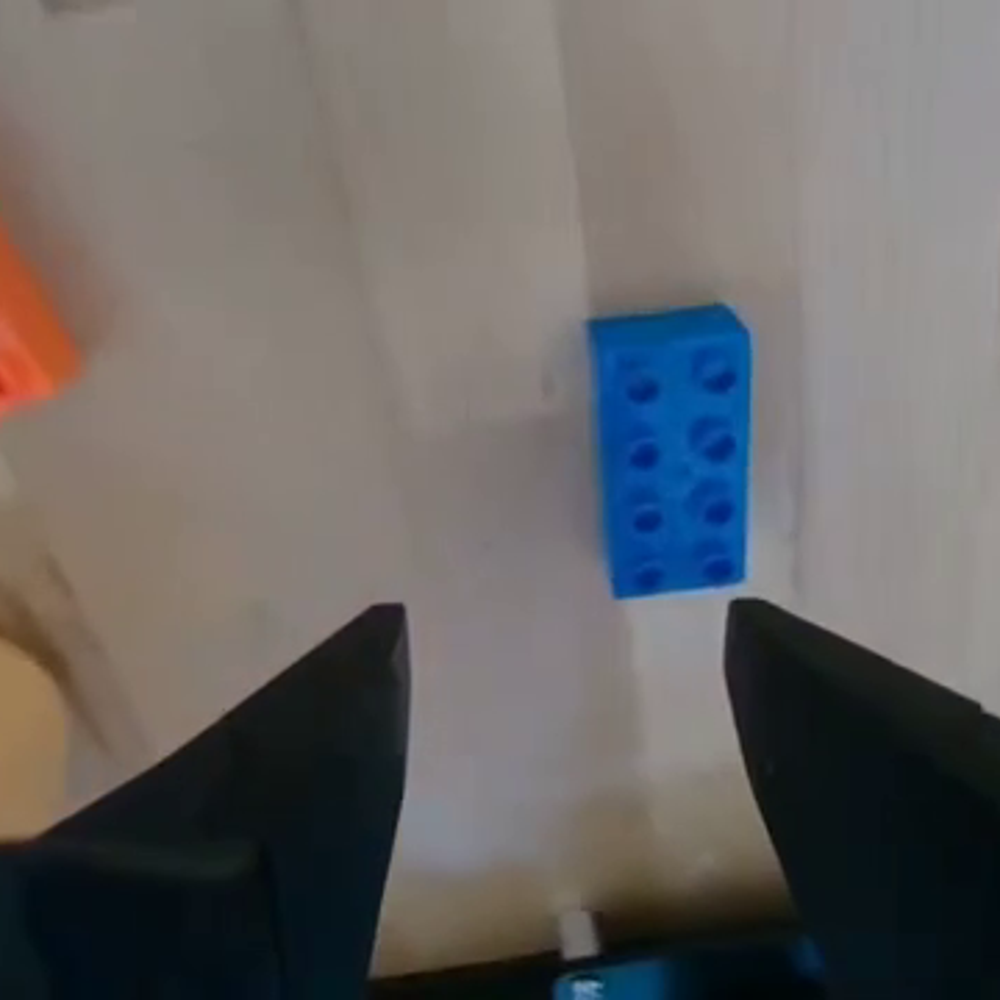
Query: Pushing the blue block at (668, 356) leftward: does that bring it nearer the image centre?
1) yes
2) no
Result: 1)
Query: Nudging the blue block at (668, 356) so it sits further from the image's vertical centre line means moving it which way, left or right?
1) left
2) right
Result: 2)
